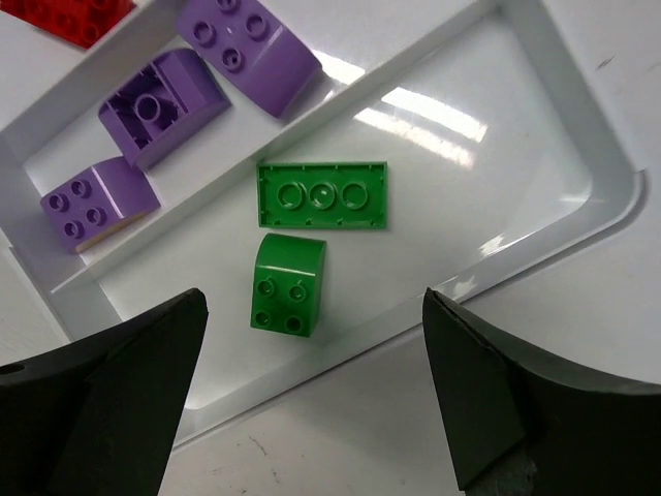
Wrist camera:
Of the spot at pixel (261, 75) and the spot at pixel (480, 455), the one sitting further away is the spot at pixel (261, 75).
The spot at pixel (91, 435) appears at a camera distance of 3.1 inches.
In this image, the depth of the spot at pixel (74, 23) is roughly 7.7 inches.
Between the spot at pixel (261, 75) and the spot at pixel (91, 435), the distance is 5.6 inches.
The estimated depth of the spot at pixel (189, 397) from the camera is 9.7 inches.
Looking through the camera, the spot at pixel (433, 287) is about 8.3 inches away.
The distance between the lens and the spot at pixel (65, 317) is 8.4 inches.
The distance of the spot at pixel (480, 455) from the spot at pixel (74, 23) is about 9.8 inches.
